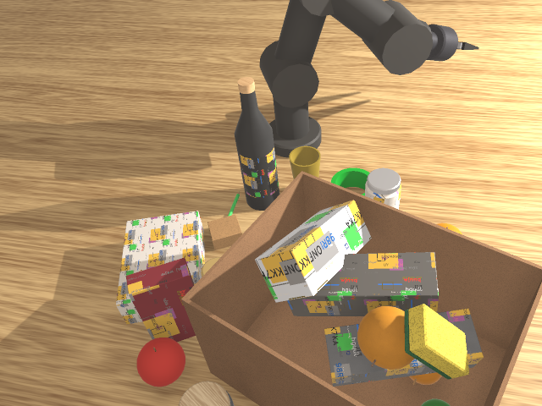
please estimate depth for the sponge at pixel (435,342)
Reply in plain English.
From the lens, the sponge at pixel (435,342) is about 59.2 centimeters away.
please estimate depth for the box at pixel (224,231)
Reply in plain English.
From the lens, the box at pixel (224,231) is about 101.0 centimeters away.
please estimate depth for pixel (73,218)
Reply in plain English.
From the lens, pixel (73,218) is about 112.4 centimeters away.
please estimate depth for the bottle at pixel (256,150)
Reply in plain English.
From the lens, the bottle at pixel (256,150) is about 96.4 centimeters away.
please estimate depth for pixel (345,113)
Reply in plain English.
From the lens, pixel (345,113) is about 130.7 centimeters away.
